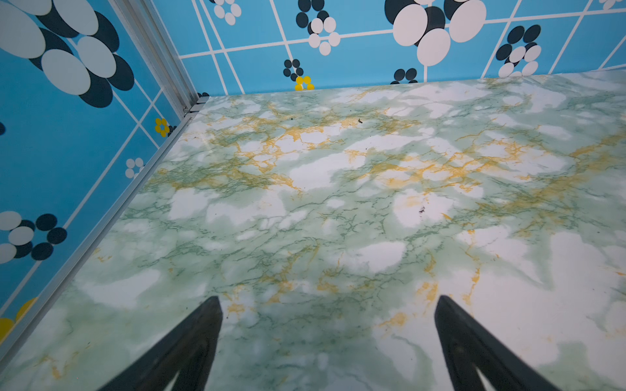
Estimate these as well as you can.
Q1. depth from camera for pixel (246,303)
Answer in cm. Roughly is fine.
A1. 17 centimeters from the camera.

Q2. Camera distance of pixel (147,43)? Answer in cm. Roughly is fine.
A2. About 36 centimeters.

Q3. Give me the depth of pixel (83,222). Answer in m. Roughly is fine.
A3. Around 0.28 meters.

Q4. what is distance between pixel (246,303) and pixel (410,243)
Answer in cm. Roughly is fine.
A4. About 14 centimeters.

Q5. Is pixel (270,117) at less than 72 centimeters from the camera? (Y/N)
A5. Y

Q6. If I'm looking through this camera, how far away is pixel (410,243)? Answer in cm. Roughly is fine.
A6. It's 19 centimeters away.

